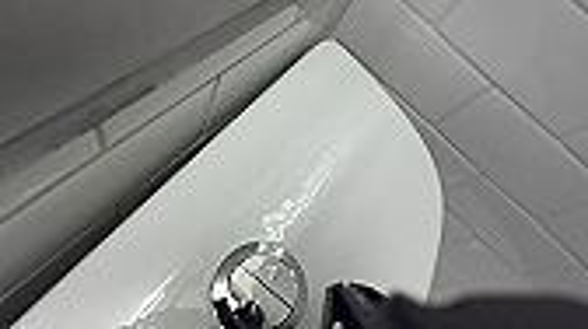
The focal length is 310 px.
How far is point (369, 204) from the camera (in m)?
0.24
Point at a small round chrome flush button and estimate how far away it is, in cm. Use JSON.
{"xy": [260, 288], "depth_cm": 18.3}
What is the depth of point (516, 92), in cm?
28.1
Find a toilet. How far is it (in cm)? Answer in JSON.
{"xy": [299, 211], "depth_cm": 21.4}
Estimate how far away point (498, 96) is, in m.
0.29
